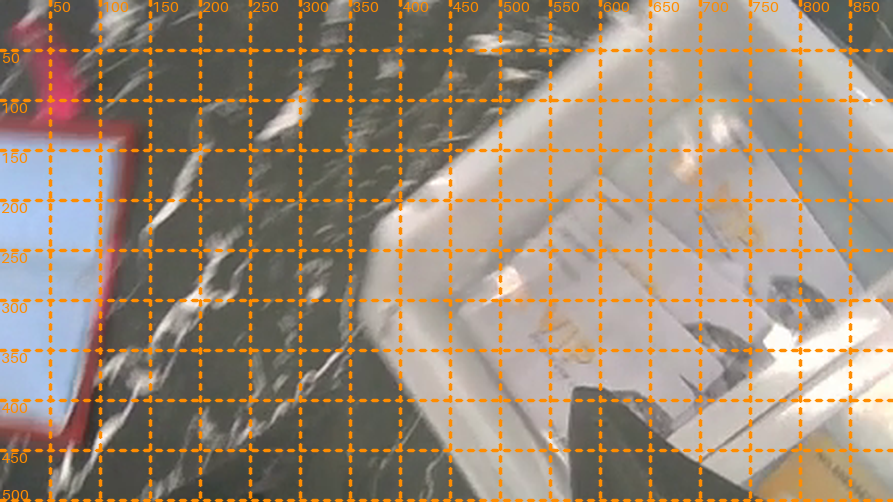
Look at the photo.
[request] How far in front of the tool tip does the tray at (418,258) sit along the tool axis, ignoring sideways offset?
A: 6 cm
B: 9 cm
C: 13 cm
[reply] C: 13 cm
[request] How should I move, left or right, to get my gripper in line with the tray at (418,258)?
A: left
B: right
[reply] A: left
